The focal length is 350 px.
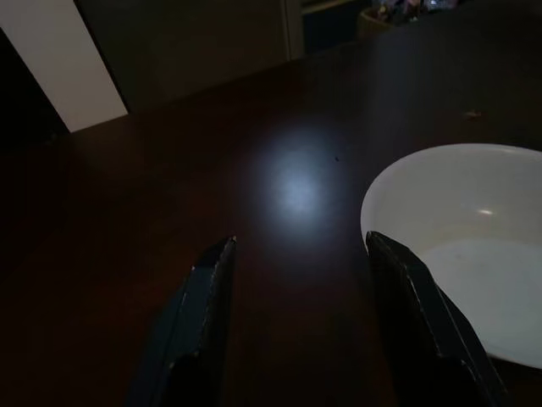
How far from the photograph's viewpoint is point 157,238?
252 millimetres

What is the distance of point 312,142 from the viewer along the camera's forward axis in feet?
1.034

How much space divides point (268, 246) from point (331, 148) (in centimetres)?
11.8

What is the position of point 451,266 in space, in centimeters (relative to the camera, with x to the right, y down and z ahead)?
(10.2, 3.7, 19.8)

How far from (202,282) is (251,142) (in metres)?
0.258

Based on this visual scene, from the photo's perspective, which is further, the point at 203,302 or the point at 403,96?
the point at 403,96

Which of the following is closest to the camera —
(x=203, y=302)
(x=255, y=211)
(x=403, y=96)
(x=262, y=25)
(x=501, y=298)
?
(x=203, y=302)

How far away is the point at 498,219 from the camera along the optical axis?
210 mm

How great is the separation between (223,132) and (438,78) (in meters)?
0.240

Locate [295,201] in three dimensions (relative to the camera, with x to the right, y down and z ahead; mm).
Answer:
(16, -1, 260)

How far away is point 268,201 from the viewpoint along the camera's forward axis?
10.40 inches

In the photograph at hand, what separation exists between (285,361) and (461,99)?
300mm

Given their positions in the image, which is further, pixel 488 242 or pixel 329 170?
pixel 329 170

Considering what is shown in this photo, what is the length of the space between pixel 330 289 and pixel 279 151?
0.495 feet

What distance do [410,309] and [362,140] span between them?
24.6 centimetres

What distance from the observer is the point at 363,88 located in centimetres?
37.8

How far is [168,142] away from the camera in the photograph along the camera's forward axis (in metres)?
0.348

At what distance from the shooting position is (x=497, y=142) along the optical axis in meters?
0.278

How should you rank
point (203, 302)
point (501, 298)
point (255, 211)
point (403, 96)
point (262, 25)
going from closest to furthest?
point (203, 302), point (501, 298), point (255, 211), point (403, 96), point (262, 25)

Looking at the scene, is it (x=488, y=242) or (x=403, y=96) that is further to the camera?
(x=403, y=96)

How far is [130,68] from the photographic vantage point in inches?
32.80

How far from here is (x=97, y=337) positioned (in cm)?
19.9

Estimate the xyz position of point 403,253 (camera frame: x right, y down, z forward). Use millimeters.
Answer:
(34, 13, 90)
